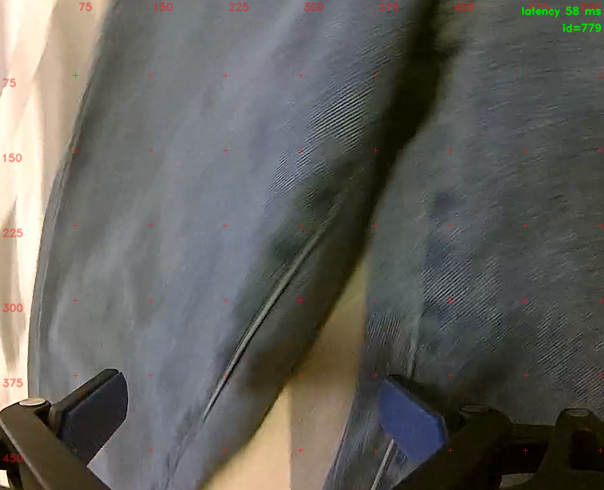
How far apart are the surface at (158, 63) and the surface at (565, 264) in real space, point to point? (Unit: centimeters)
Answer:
~20.2 centimeters
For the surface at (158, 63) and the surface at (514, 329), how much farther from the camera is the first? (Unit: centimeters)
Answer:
~9.9 centimeters
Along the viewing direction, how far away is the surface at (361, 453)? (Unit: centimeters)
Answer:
~15.5 centimeters
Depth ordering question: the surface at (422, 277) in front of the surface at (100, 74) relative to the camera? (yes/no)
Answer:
yes
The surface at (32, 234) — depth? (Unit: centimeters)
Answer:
~36.6 centimeters
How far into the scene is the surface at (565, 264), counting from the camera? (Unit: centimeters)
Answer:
~11.1 centimeters
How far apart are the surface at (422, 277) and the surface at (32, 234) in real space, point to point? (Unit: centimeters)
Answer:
~35.3 centimeters
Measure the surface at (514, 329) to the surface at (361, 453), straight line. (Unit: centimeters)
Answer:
~7.2 centimeters
